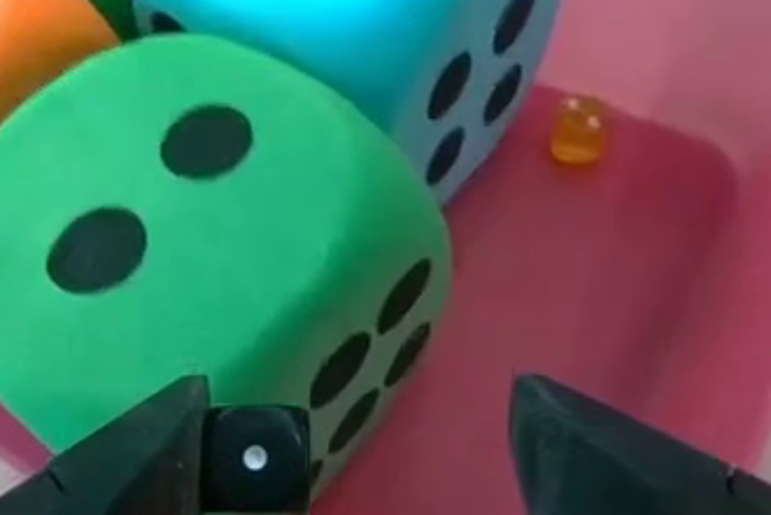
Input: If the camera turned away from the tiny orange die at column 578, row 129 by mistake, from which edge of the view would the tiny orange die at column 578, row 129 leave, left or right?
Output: right
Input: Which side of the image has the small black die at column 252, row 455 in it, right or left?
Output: left
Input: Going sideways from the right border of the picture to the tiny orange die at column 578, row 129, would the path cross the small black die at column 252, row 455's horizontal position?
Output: no
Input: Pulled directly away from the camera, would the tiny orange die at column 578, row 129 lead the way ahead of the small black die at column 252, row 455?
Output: yes
